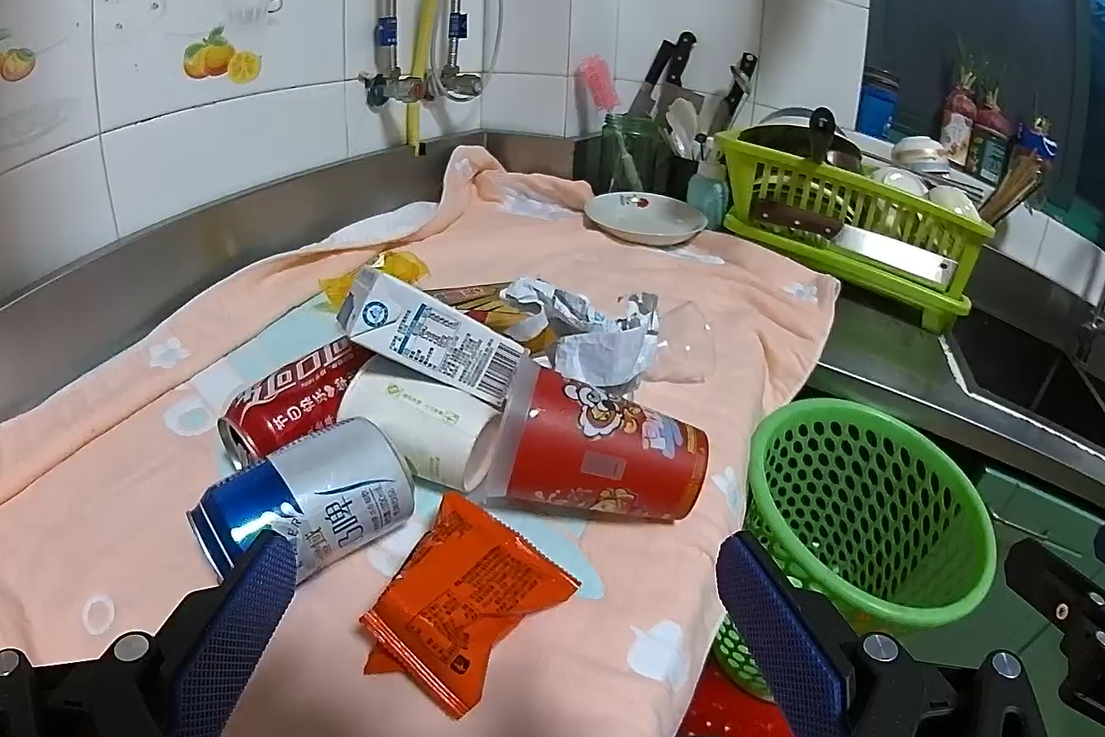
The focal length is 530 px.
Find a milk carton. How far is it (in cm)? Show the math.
Location: (430, 336)
Edges: (414, 370), (448, 305)
Span in pixels = sqrt((448 - 414)**2 + (370 - 305)**2) = 73 px
Actual span ~ 4.2 cm
Distance = focal length * actual span / span in pixels = 530 * 4.2 / 73 = 30.5 cm
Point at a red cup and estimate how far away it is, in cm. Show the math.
Location: (605, 451)
Edges: (582, 514), (618, 399)
Span in pixels = sqrt((618 - 582)**2 + (514 - 399)**2) = 121 px
Actual span ~ 6.6 cm
Distance = focal length * actual span / span in pixels = 530 * 6.6 / 121 = 28.9 cm
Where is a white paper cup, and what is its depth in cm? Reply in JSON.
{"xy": [418, 425], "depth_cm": 29.2}
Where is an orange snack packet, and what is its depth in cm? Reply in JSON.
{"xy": [477, 596], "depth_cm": 21.5}
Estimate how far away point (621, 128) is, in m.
0.782
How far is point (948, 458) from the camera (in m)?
0.394
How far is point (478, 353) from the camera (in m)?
0.313
